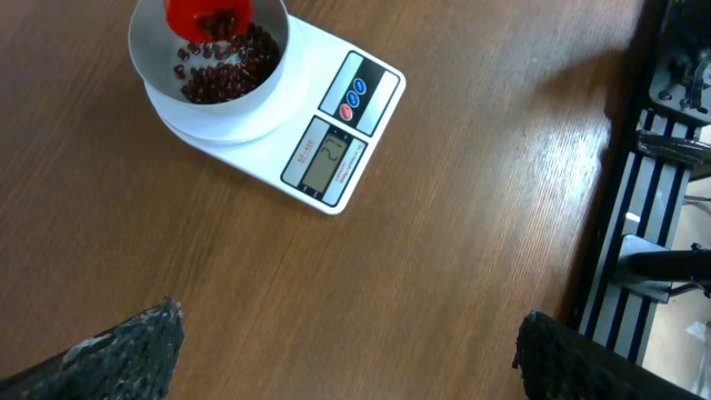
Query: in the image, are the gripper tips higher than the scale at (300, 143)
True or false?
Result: false
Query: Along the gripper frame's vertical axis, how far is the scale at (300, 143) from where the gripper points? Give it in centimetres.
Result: down by 2.4cm
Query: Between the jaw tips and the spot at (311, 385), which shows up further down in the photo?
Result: the spot at (311, 385)
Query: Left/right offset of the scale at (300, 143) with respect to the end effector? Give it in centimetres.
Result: left by 4.9cm
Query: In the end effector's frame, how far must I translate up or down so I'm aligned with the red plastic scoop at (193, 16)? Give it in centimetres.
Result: up by 7.8cm
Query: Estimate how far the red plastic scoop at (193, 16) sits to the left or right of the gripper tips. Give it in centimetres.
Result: left by 11.2cm
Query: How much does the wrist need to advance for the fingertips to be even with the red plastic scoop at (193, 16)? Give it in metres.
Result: about 0.207m
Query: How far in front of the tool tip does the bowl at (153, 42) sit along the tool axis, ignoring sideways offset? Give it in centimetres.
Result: about 24.4cm
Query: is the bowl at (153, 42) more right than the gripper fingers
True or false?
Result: false
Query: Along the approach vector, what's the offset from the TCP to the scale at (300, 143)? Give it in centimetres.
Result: about 24.1cm
